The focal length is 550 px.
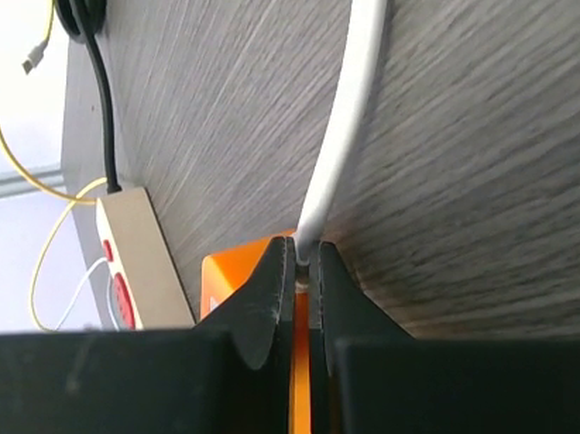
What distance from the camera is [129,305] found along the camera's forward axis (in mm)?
324

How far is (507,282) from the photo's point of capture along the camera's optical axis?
10.5 cm

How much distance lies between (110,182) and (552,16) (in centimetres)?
33.1

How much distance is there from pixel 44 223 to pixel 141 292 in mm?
580

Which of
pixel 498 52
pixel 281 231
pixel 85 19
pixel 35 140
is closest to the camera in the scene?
pixel 498 52

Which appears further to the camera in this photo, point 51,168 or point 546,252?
point 51,168

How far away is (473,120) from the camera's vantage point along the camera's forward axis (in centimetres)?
10.3

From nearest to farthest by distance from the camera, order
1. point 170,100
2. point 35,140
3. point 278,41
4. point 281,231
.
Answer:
point 278,41
point 281,231
point 170,100
point 35,140

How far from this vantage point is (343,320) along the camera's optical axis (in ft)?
0.30

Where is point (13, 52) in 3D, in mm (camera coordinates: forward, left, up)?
(514, 256, 153)

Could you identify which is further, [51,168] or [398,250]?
[51,168]

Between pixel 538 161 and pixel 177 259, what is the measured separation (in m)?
0.26

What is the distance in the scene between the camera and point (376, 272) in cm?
14.4

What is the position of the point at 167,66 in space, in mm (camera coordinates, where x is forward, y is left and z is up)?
(261, 58, 71)

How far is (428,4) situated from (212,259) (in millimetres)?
93

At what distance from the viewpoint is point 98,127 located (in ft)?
1.52

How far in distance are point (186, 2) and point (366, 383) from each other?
0.21 metres

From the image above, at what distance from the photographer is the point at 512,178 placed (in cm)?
9.8

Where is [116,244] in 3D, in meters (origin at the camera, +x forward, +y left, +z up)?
(0.331, 0.102, -0.016)

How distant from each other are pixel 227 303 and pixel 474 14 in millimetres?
68

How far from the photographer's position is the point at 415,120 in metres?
0.12

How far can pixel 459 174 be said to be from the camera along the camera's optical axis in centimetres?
10.9

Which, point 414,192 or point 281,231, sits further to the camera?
point 281,231
